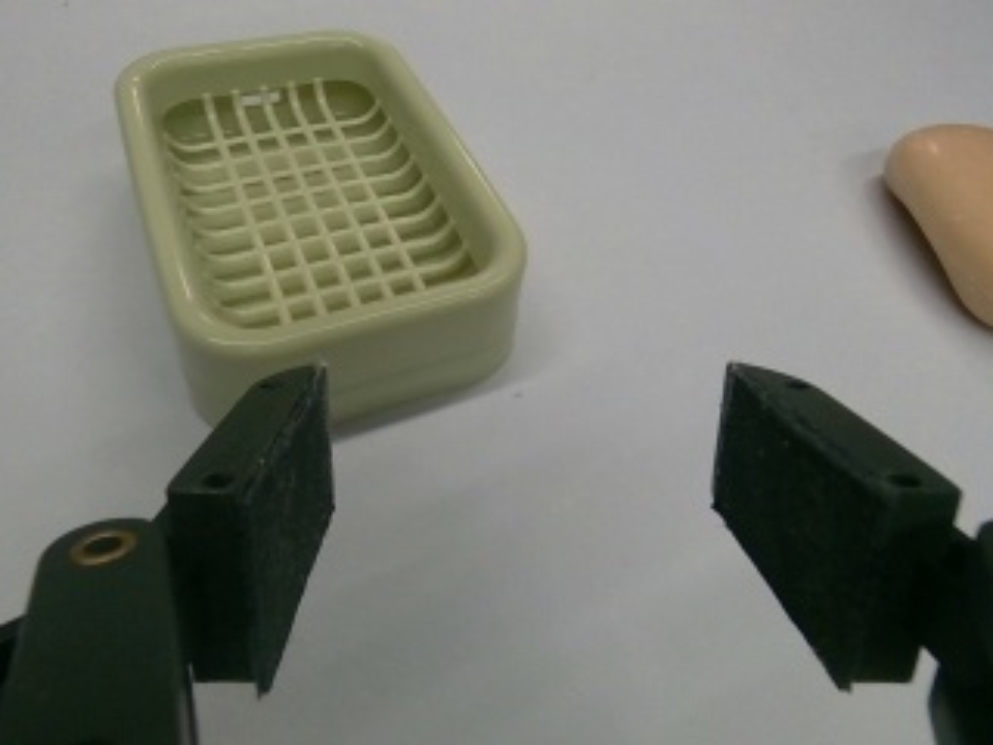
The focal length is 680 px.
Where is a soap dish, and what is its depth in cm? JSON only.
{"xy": [324, 218], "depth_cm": 18.7}
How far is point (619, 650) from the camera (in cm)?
14.1
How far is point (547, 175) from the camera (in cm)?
23.2
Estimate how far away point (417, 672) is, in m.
0.14
